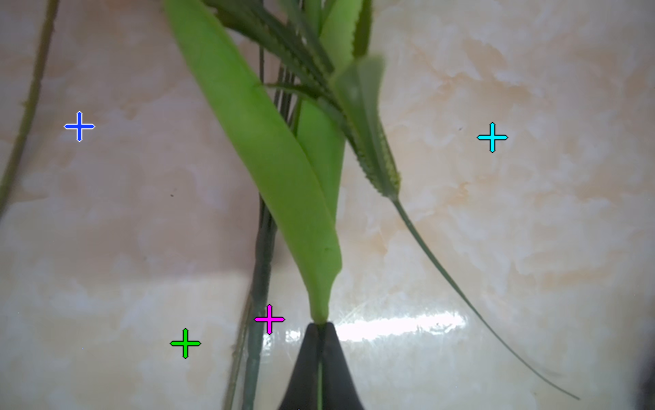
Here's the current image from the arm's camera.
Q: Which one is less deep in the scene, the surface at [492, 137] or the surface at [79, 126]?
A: surface at [79, 126]
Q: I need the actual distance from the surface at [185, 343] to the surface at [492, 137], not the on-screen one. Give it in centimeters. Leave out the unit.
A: 20.7
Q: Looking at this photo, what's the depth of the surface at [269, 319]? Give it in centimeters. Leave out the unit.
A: 13.1
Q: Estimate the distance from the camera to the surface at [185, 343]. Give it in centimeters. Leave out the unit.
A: 12.8
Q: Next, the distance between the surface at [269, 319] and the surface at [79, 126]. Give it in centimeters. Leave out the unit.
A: 13.3
